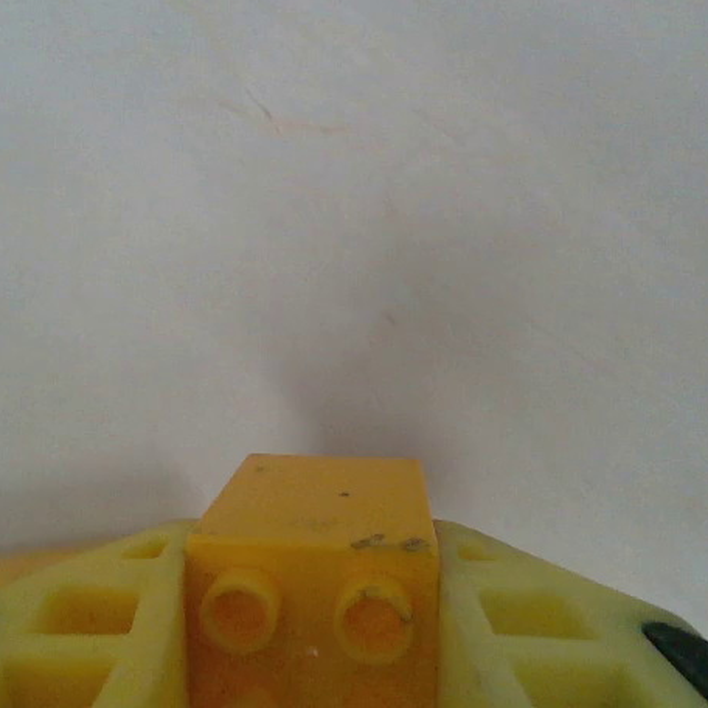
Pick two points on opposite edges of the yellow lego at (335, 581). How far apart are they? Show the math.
Actual size: about 3.0 cm
Edge pixels: (187, 581), (437, 581)
Apparent size = 437 - 187 = 250 px
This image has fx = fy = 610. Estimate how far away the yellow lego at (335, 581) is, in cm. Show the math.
Distance from the camera = focal length * actual size / apparent size = 610 * 3.0 / 250 = 7.3 cm
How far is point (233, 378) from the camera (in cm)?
13.9
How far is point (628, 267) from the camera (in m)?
0.12
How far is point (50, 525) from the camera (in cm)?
15.4
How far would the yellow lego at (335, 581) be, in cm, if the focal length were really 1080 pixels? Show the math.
Distance from the camera = focal length * actual size / apparent size = 1080 * 3.0 / 250 = 13.0 cm
